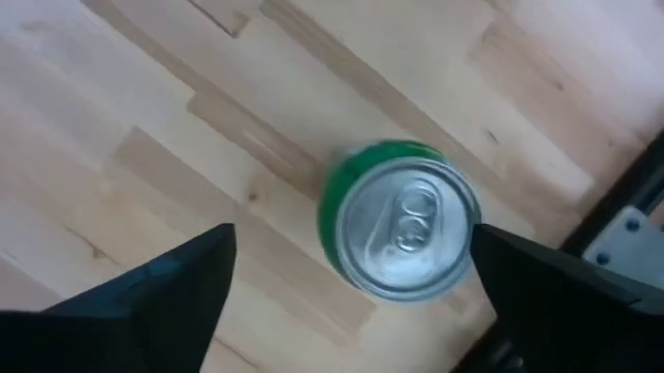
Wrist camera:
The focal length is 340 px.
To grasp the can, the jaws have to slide right.
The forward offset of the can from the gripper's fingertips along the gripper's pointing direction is 12 mm.
